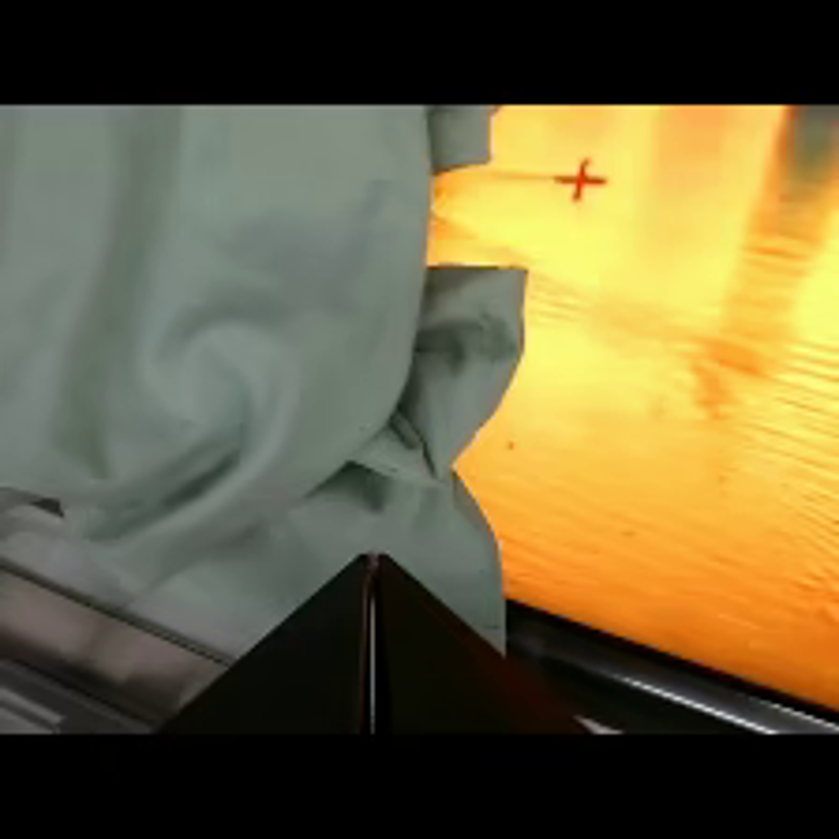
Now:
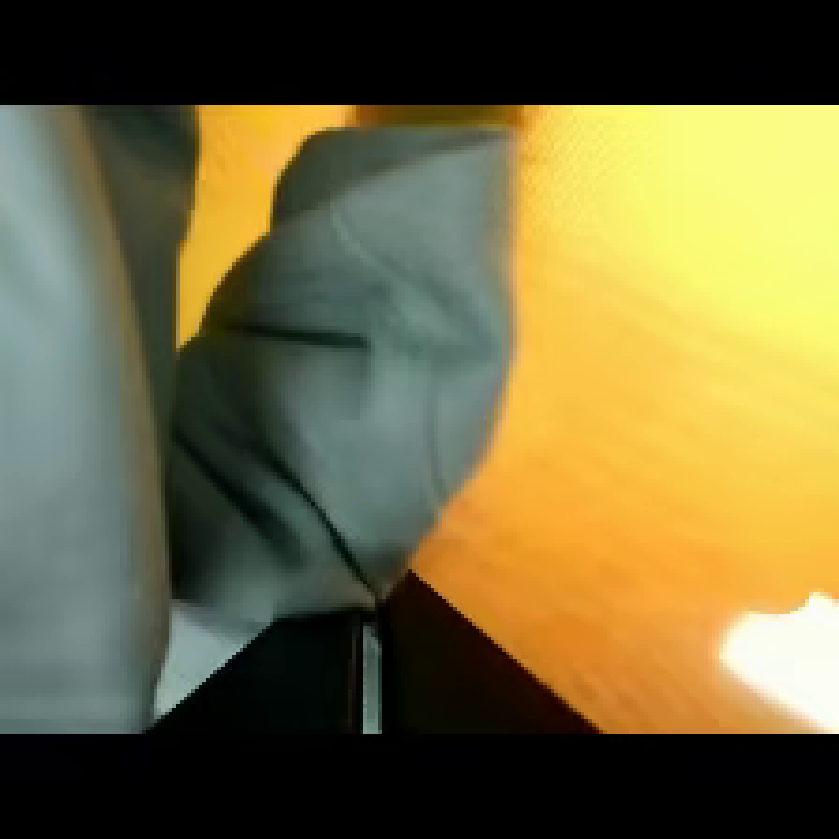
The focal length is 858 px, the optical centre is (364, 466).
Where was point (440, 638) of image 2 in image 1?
on the gripper
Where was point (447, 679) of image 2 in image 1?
on the gripper
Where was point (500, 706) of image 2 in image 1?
on the gripper
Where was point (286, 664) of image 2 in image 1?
on the gripper
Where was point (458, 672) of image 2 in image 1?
on the gripper
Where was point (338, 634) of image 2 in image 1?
on the gripper
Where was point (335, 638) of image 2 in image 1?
on the gripper
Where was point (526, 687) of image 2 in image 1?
on the gripper
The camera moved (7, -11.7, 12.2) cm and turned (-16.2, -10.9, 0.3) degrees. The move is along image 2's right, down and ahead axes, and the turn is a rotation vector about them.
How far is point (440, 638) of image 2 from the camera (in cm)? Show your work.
Match in image 1: it moves with the camera, so can't triangulate
Depth by eye ≈ 12.8 cm
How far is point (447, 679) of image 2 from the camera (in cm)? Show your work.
Match in image 1: it moves with the camera, so can't triangulate
Depth by eye ≈ 11.4 cm
